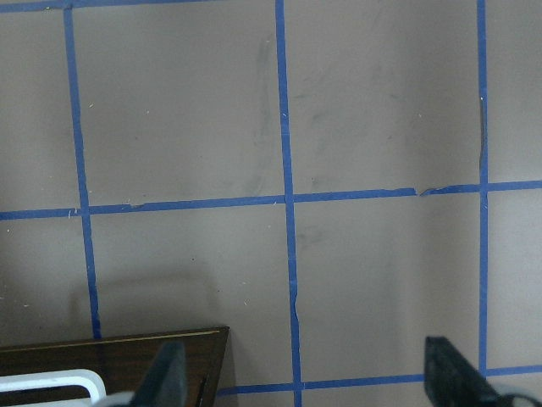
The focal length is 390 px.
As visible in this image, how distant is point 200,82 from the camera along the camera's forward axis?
0.456m

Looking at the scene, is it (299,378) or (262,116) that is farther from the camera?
(299,378)

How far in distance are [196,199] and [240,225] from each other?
62mm

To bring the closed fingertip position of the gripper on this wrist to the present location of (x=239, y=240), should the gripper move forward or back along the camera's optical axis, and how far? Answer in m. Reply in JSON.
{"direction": "forward", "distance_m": 0.317}

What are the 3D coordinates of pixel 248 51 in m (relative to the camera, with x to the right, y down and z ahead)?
(-0.027, -0.177, 0.454)

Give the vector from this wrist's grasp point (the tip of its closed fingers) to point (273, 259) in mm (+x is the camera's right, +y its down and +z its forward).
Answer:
(-10, 9, 321)

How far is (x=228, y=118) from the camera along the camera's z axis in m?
0.462

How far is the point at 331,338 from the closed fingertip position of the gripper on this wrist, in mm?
357

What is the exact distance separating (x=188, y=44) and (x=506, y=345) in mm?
540

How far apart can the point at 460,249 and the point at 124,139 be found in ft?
1.402

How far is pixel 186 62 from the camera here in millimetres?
454

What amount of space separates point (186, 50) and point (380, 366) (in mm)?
453

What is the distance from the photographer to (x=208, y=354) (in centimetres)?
42.9

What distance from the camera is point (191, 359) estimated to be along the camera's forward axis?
422 millimetres

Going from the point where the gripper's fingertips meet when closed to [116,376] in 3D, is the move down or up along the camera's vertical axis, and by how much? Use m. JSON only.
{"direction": "down", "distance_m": 0.119}

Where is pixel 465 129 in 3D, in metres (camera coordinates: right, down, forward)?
(0.232, -0.091, 0.470)

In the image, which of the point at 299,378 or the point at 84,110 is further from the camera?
the point at 299,378

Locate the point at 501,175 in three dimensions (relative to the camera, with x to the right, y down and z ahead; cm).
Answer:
(28.0, -3.6, 47.8)

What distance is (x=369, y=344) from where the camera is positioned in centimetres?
49.6

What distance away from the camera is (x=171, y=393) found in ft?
0.412

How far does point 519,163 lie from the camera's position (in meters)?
0.477

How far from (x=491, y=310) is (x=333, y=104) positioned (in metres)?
0.327

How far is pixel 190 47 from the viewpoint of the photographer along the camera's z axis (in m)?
0.452

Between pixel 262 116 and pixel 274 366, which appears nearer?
pixel 262 116

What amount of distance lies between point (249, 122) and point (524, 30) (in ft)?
1.121
